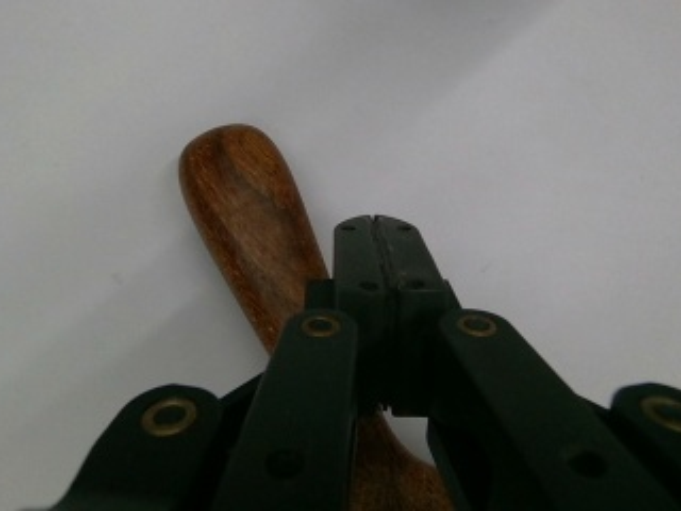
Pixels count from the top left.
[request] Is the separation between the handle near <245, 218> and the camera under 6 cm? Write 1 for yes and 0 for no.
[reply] 0
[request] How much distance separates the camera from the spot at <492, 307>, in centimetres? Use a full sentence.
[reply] The distance between the lens and the spot at <492, 307> is 14.4 cm.
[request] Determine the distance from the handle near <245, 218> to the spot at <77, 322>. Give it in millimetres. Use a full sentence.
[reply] distance from the handle near <245, 218> to the spot at <77, 322> is roughly 59 mm
